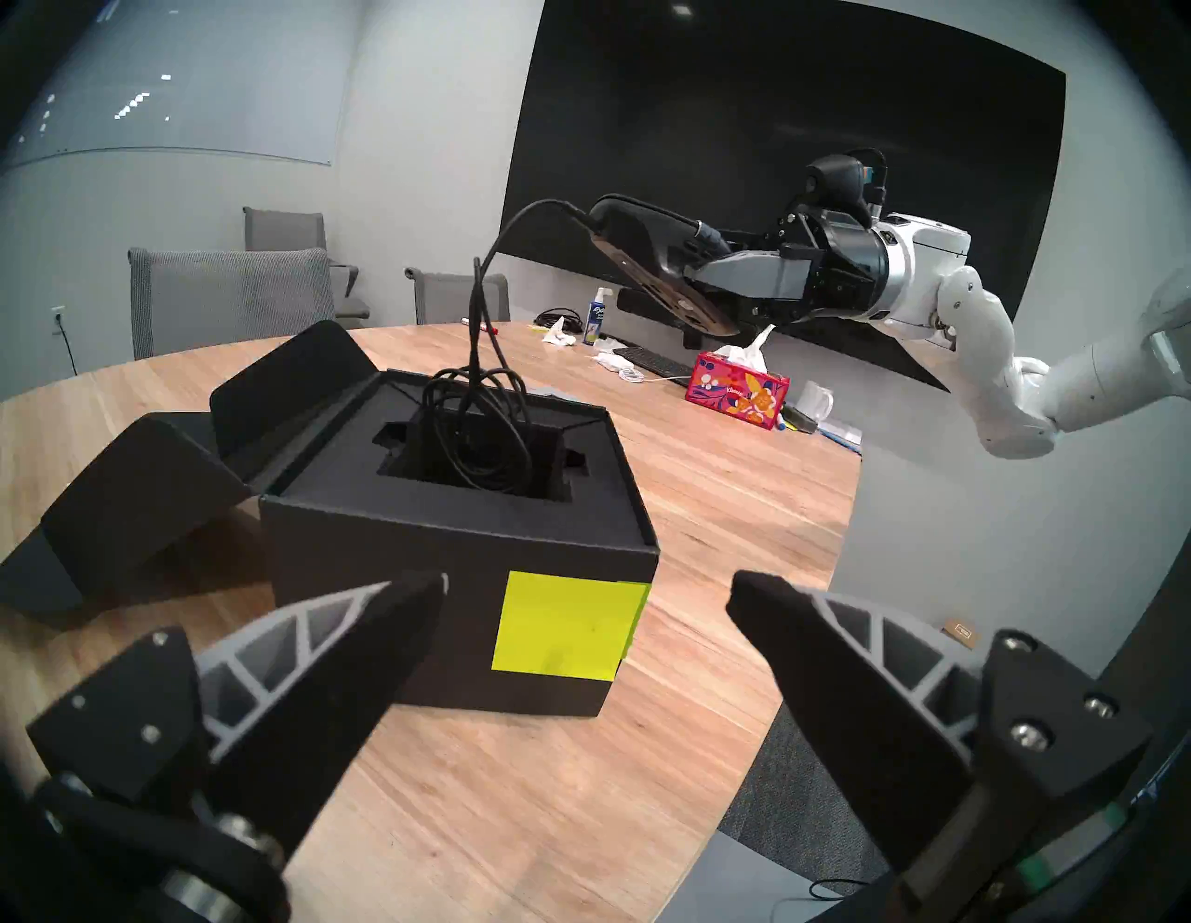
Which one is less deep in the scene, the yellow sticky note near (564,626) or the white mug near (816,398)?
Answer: yellow sticky note
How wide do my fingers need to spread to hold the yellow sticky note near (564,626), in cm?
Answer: 7.8
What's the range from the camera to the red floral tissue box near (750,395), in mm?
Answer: 1082
